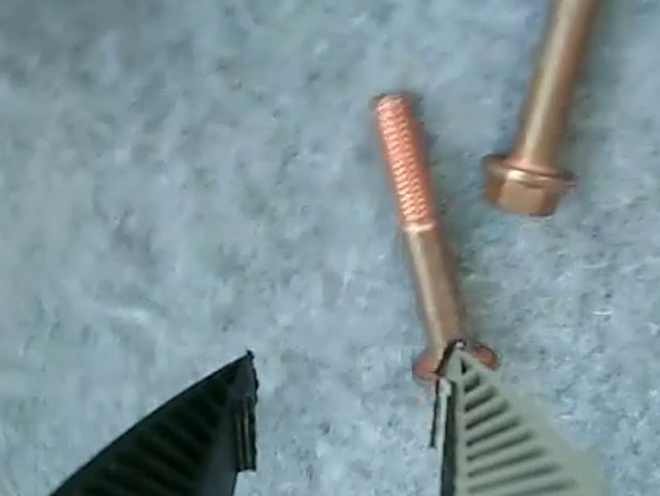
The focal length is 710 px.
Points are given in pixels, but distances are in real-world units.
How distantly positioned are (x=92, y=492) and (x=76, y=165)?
88 millimetres

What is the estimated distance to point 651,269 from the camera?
0.171m

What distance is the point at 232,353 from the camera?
0.584ft

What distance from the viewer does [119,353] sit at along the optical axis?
0.177 m

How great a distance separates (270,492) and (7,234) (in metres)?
0.097

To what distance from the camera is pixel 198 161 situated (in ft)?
0.524

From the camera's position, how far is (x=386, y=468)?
7.55 inches

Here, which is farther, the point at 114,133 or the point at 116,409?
the point at 116,409

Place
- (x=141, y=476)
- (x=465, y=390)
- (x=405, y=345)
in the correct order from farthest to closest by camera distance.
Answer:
(x=405, y=345)
(x=465, y=390)
(x=141, y=476)

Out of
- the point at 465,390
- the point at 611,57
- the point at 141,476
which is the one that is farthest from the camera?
the point at 611,57

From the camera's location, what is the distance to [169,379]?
18.0 centimetres

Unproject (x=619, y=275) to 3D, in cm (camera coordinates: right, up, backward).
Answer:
(6.8, -0.7, -17.2)

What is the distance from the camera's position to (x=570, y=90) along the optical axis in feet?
0.485

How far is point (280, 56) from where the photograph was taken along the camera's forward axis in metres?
0.152

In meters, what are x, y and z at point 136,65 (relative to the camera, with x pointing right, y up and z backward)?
(-0.041, 0.039, -0.152)

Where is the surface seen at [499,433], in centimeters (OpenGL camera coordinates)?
(2.6, -2.8, -10.8)

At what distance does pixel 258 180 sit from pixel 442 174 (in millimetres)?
42

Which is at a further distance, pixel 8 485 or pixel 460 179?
pixel 8 485

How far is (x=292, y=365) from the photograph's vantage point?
0.589ft

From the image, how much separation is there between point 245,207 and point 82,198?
0.123 feet

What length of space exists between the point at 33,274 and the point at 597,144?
13.3cm

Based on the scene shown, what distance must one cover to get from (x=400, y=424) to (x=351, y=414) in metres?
0.013
